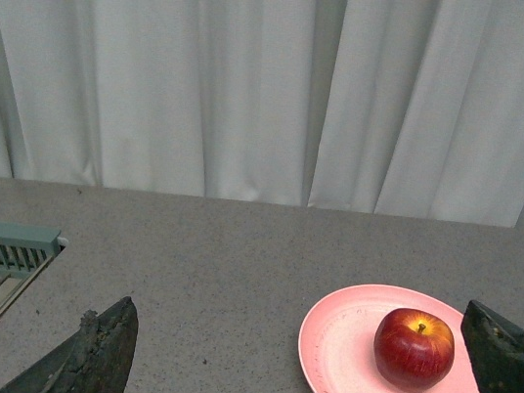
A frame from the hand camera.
* **the apple near (x=414, y=346) approach-axis distance ahead of gripper:** 19.4 cm
* **the plate near (x=350, y=381) approach-axis distance ahead of gripper:** 20.5 cm
* **planar end effector move to the plate near (x=350, y=381):** 8.6 cm to the right, then 27.1 cm down
* **TCP vertical move in camera frame for the apple near (x=414, y=346):** down
* **lateral correction for the apple near (x=414, y=346):** 13.9 cm to the right
